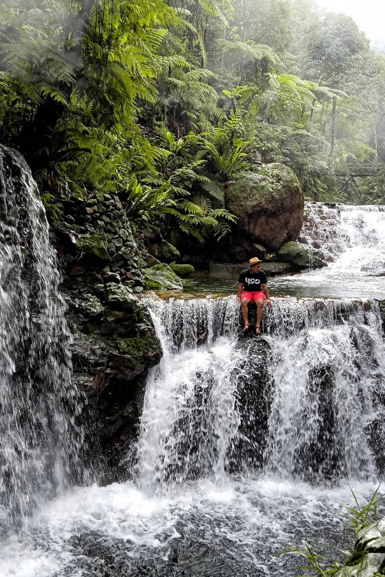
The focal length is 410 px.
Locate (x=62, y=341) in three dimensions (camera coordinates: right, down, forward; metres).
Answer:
(-1.80, 0.73, 5.65)

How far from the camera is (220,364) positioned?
6630 mm

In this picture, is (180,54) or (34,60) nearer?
(34,60)

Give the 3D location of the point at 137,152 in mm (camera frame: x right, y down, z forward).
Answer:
(-921, -2288, 7053)

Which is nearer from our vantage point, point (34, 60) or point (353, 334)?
point (34, 60)

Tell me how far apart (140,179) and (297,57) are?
22.0 meters

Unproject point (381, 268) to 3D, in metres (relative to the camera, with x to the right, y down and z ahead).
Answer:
(5.92, -0.63, 12.72)

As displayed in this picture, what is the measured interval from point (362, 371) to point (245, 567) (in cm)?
393

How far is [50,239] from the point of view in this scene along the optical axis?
6.11 meters

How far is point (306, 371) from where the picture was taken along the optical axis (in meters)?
6.62

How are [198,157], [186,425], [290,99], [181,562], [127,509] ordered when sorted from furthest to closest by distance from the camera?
[290,99] → [198,157] → [186,425] → [127,509] → [181,562]

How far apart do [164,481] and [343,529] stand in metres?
2.47

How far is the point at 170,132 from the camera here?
41.3 ft

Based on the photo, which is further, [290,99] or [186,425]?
[290,99]

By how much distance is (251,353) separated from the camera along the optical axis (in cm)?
674

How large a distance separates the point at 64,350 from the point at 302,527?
3760 millimetres

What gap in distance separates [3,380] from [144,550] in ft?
8.40

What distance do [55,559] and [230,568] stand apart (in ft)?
5.95

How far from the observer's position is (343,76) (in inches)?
1026

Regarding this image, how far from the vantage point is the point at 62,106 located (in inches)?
200

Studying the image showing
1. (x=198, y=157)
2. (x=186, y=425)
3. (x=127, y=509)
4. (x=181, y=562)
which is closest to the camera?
(x=181, y=562)

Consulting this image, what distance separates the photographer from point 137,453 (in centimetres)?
594

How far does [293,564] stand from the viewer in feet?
13.2
